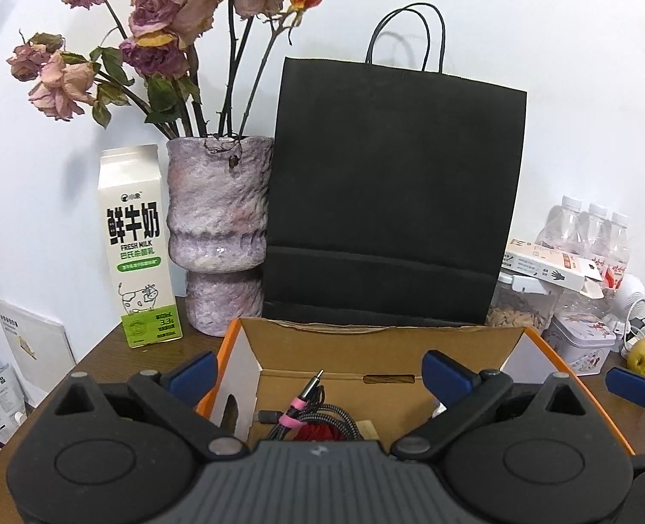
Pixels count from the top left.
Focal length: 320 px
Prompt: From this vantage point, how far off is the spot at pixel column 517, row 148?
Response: approximately 26.0cm

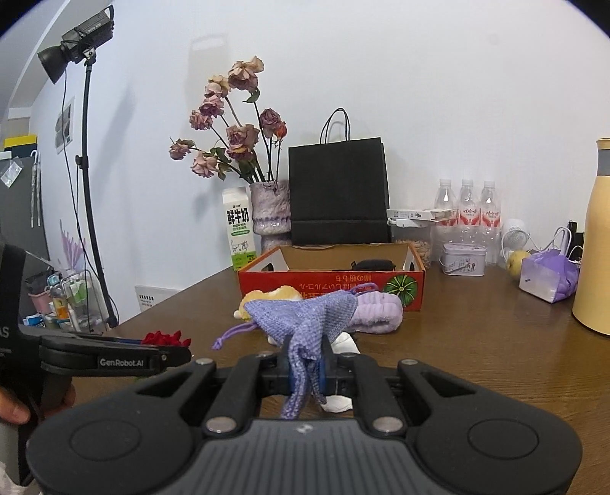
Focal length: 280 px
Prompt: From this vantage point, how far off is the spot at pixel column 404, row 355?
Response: approximately 33.6cm

